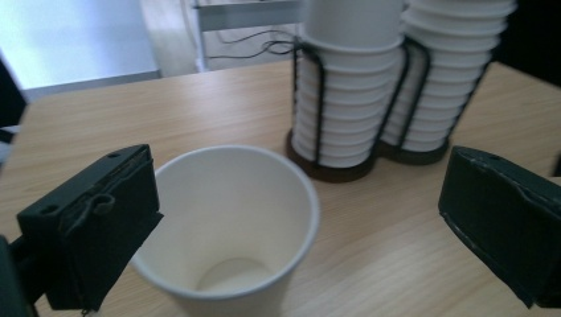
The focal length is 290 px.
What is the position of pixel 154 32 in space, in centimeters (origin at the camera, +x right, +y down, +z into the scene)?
(-103.2, -103.8, 235.2)

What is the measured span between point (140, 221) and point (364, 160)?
10.05 inches

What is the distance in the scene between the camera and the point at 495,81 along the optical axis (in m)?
0.500

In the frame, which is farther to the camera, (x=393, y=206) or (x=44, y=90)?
(x=44, y=90)

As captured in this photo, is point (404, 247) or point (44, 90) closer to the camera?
point (404, 247)

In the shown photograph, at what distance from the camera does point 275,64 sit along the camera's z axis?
51.5 cm

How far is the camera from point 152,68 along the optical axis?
67.77 inches

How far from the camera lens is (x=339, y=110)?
0.248 m

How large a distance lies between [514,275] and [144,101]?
428 mm

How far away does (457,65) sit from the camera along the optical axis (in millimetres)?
252

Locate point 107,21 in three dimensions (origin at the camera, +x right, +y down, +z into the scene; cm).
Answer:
(-90.2, -71.8, 149.6)

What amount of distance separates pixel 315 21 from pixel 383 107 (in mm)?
101

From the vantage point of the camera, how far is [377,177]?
0.998 feet

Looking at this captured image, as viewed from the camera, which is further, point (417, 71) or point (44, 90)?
point (44, 90)

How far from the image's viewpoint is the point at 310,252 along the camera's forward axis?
0.772 ft

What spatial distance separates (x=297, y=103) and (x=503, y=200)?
0.770 ft

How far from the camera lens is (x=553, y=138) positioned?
37.6 centimetres
